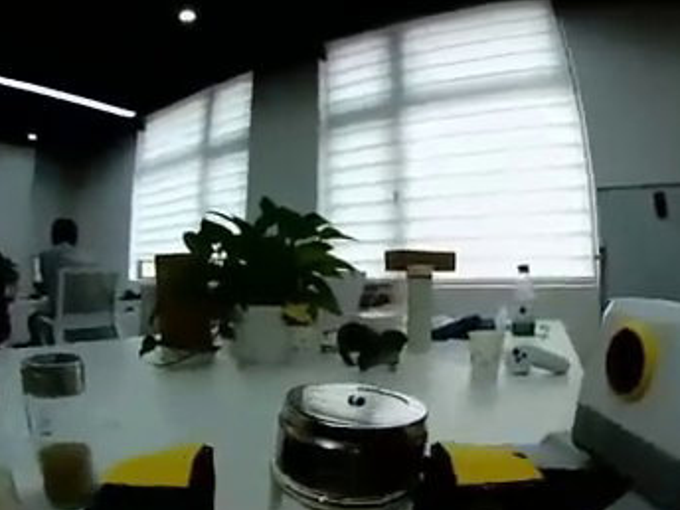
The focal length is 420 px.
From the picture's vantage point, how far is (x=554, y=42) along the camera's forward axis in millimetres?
2010

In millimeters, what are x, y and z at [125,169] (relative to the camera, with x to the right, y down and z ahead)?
(-2344, -958, 4076)

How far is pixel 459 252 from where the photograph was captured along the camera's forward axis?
7.494 feet

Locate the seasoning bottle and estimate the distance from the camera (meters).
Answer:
[352,431], 0.095 meters

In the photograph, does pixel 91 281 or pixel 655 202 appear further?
pixel 91 281

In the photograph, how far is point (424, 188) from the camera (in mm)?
2421

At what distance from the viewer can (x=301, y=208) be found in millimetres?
2805

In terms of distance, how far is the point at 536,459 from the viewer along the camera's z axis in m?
0.14

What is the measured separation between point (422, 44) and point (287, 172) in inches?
50.94

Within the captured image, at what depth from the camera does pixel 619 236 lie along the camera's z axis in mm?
1608

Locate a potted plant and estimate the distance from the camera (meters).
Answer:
(263, 269), 0.877 meters

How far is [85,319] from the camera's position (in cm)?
216.1

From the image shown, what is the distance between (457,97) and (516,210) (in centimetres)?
77.5

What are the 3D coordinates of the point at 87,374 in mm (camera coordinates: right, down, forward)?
(-477, 226, 663)

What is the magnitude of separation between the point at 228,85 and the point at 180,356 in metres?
3.04

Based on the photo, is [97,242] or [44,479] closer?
[44,479]

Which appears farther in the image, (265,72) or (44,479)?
(265,72)

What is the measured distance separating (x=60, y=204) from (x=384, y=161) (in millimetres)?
4142

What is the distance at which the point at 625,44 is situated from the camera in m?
1.71
